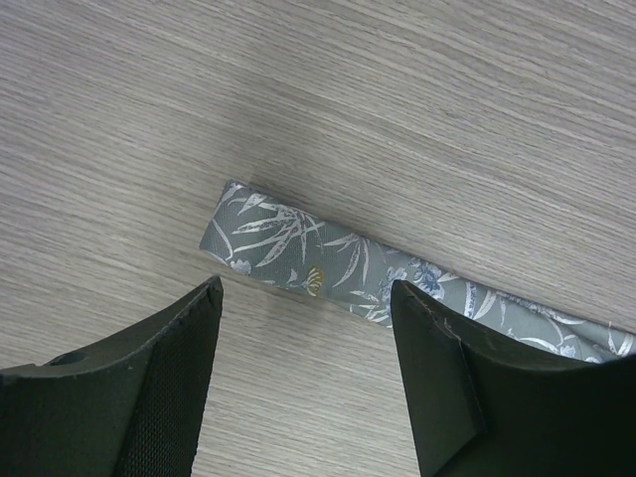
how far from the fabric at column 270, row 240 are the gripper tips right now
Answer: I estimate 28 millimeters.
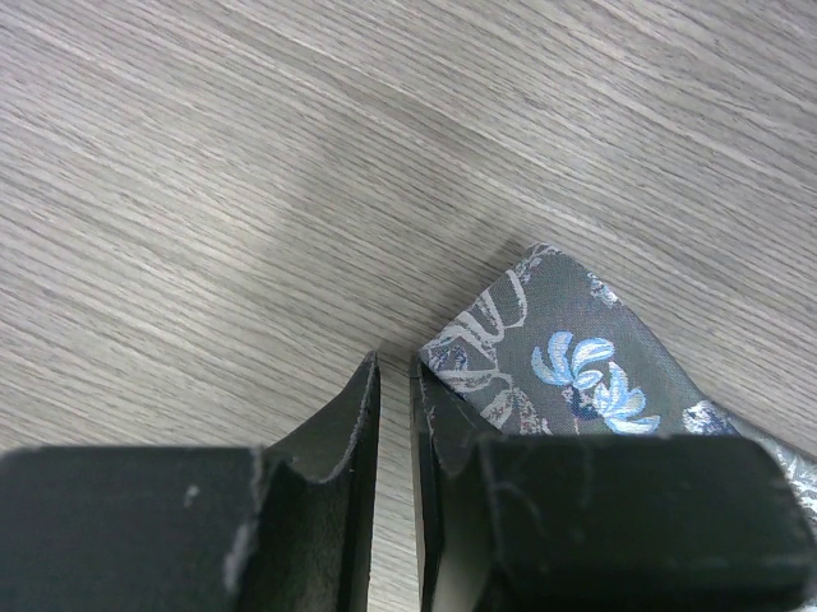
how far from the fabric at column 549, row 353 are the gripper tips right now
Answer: I estimate 45 millimeters.
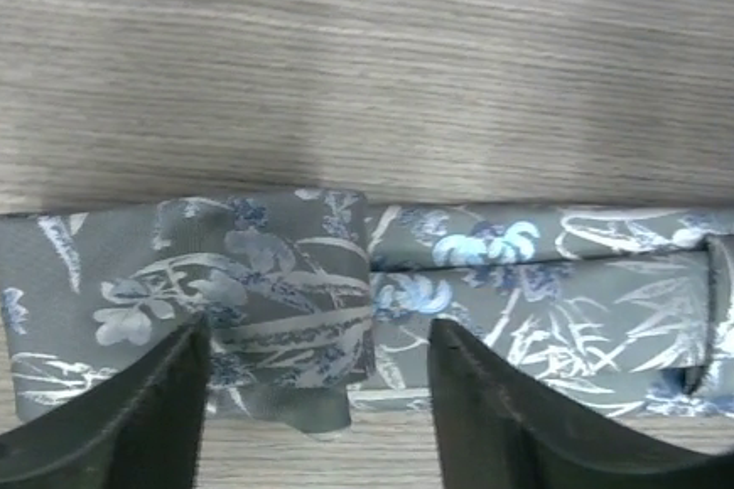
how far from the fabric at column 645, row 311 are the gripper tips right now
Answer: I estimate 95 millimeters.
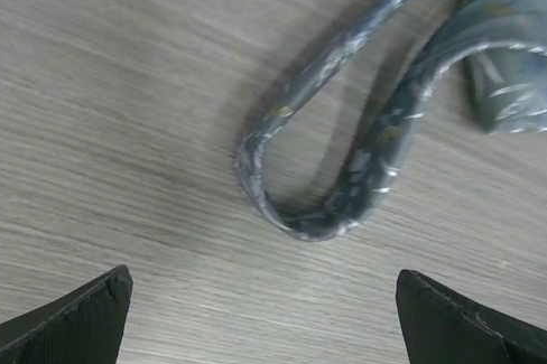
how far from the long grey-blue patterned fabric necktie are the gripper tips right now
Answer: I estimate 165 millimeters.
